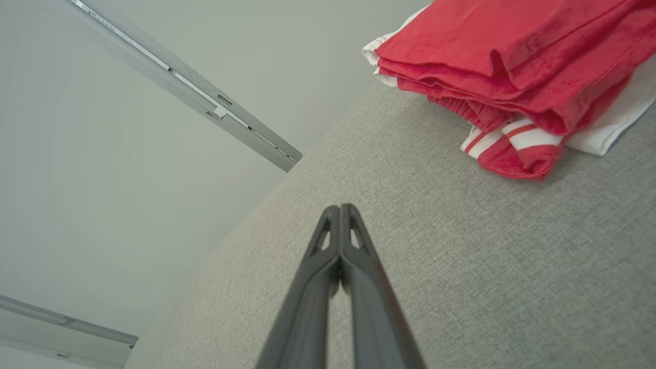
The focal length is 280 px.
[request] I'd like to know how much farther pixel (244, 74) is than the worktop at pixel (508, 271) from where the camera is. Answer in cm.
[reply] Approximately 52.8 cm
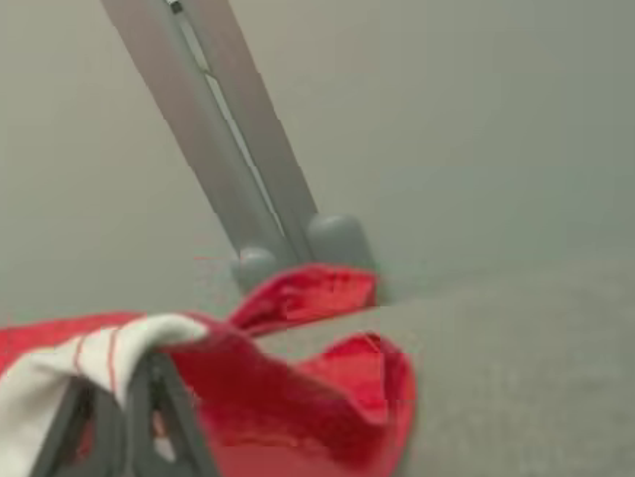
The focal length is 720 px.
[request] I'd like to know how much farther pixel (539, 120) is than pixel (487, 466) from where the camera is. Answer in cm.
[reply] Approximately 31.7 cm
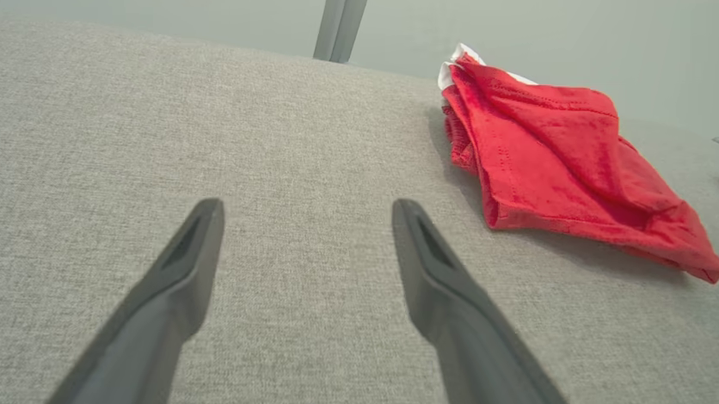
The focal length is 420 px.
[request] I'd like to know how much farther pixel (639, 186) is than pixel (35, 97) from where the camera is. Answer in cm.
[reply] Approximately 3.9 cm
